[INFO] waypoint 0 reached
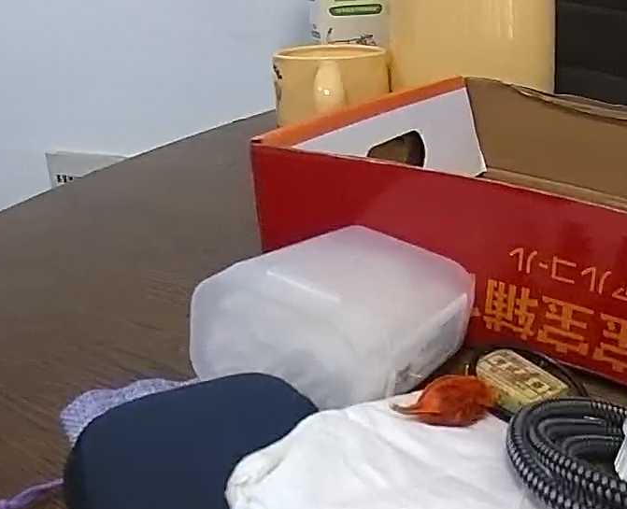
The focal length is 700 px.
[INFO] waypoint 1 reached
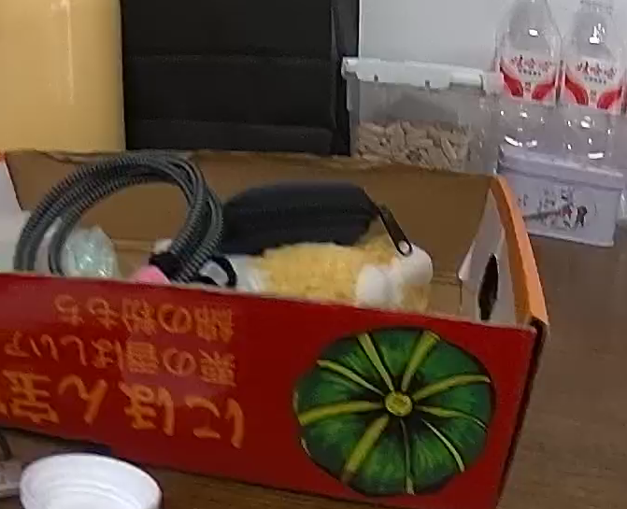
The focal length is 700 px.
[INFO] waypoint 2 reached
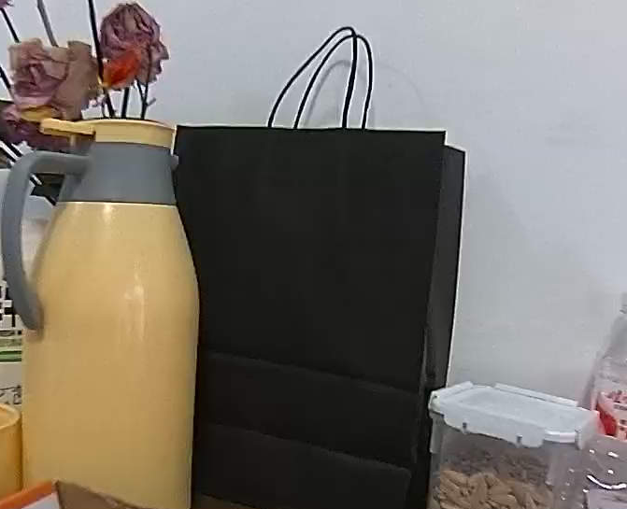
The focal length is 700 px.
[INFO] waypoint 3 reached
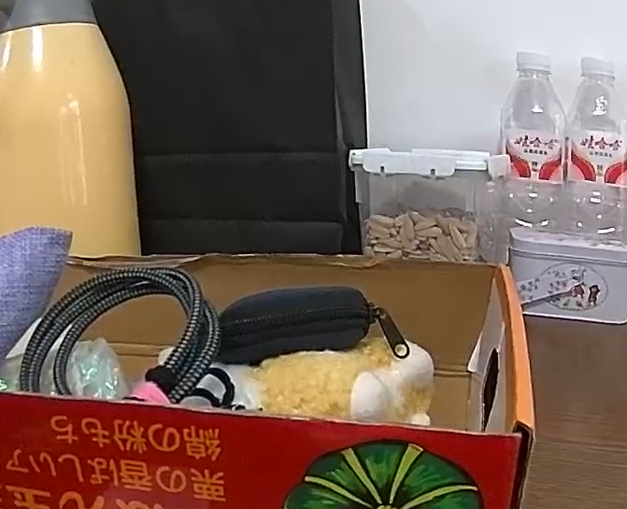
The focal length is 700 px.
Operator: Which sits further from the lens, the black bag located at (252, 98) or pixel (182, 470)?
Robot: The black bag located at (252, 98)
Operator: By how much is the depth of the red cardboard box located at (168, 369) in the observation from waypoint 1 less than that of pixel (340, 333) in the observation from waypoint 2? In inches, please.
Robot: 13.6 inches
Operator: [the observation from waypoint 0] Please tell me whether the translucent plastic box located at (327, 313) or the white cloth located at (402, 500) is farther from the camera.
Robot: The translucent plastic box
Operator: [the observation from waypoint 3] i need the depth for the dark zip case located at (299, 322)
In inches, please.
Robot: Roughly 11.3 inches
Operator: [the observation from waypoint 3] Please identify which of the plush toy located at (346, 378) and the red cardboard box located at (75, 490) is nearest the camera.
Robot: The red cardboard box
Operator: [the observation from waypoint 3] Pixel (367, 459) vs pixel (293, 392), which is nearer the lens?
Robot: Pixel (367, 459)
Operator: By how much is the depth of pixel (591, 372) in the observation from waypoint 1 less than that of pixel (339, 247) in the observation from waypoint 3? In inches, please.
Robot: 11.3 inches
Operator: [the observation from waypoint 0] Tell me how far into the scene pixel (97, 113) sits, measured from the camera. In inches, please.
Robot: Roughly 48.9 inches
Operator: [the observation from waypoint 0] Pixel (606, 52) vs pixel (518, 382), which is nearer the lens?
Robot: Pixel (518, 382)
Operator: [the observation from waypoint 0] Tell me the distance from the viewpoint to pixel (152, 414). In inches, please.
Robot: Roughly 6.5 inches
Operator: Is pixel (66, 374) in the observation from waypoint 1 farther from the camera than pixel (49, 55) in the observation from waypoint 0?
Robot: No
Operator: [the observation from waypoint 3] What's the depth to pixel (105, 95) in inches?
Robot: Roughly 21.6 inches
